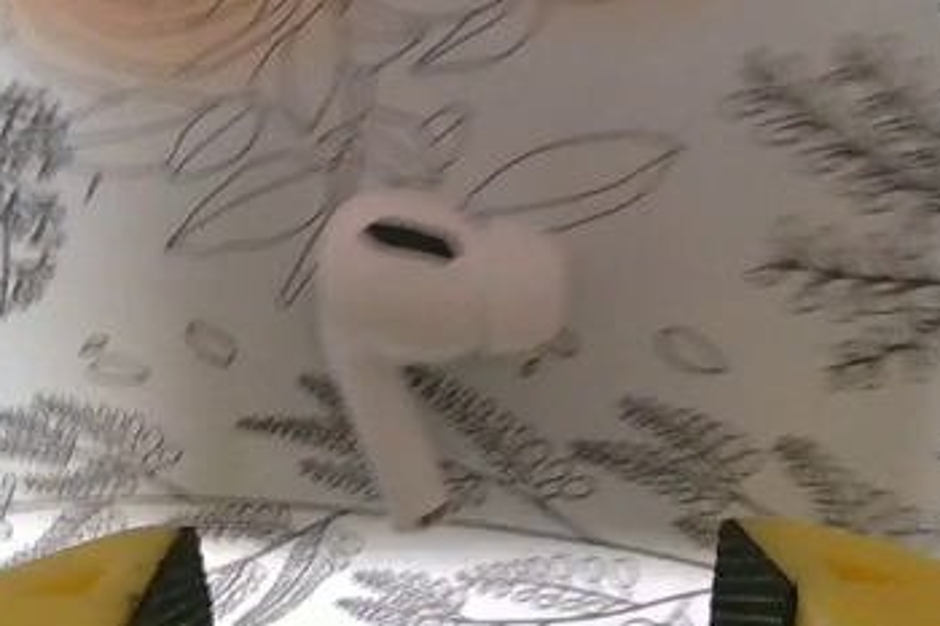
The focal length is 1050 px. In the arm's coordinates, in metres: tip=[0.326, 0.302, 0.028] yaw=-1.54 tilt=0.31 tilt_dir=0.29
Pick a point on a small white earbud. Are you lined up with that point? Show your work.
Small white earbud: pixel (423, 286)
Spot straight below the gripper: (473, 502)
Error right in the picture: about -0.005 m
Error up in the picture: about 0.023 m
Picture right, in the arm's axes = (cos(yaw), sin(yaw)) = (cos(-1.54), sin(-1.54)) = (0.031, -1.000)
Picture up, in the arm's axes = (-sin(yaw), cos(yaw)) = (1.000, 0.031)
Move = error right * picture right + error up * picture up = -0.005 * (0.031, -1.000) + 0.023 * (1.000, 0.031) = (0.023, 0.006) m
New position = tip + move = (0.326, 0.302) + (0.023, 0.006) = (0.349, 0.308) m
Distance to move = sqrt(0.023^2 + 0.006^2) = 0.024 m
Lined up (within 0.02 m)? 0.024 >= 0.02, so no
